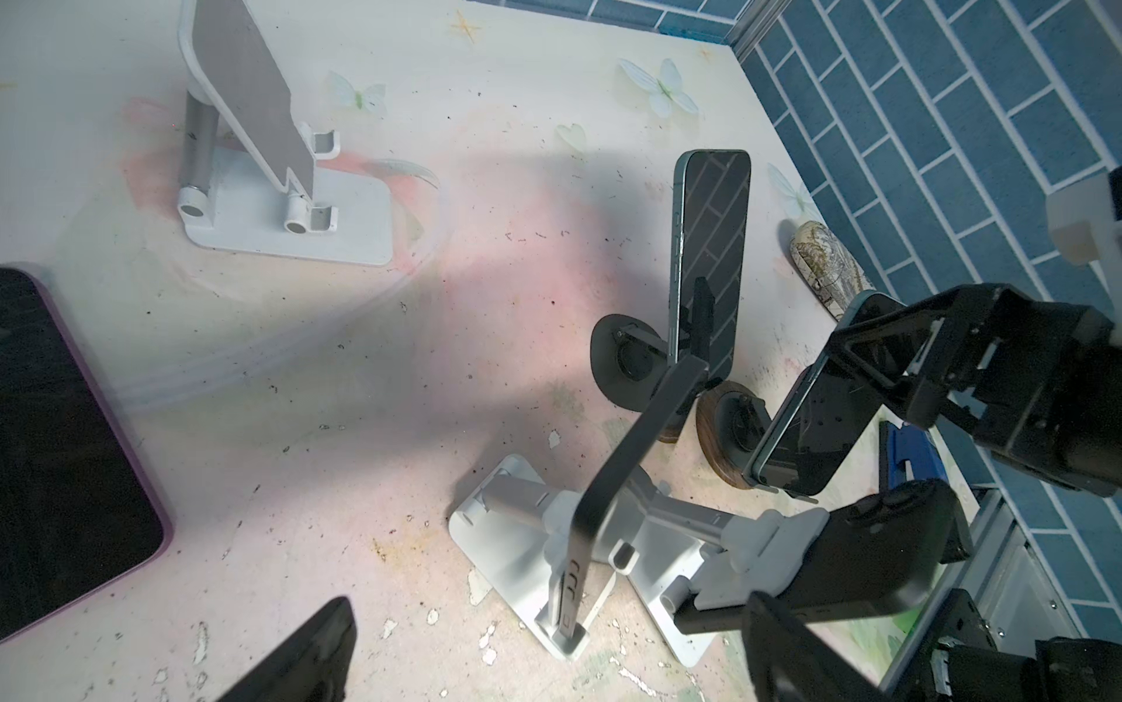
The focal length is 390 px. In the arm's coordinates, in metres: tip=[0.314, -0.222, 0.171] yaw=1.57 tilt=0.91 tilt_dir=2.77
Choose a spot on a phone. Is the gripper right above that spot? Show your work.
Phone: at (710, 174)
Spot straight below the gripper: (425, 574)
Gap right in the picture ~ 0.123 m
Gap up in the picture ~ 0.205 m
Picture right, in the arm's axes = (cos(yaw), sin(yaw)) = (cos(1.57), sin(1.57)) = (0.001, 1.000)
Picture up, in the arm's axes = (-sin(yaw), cos(yaw)) = (-1.000, 0.001)
Move = gap right * picture right + gap up * picture up = 0.123 * (0.001, 1.000) + 0.205 * (-1.000, 0.001) = (-0.205, 0.123) m
Goal = tip + move = (0.314, -0.222) + (-0.205, 0.123) = (0.109, -0.099) m
Distance to move = sqrt((-0.205)**2 + 0.123**2) = 0.239 m
Lined up (within 0.02 m)? 0.239 >= 0.02, so no
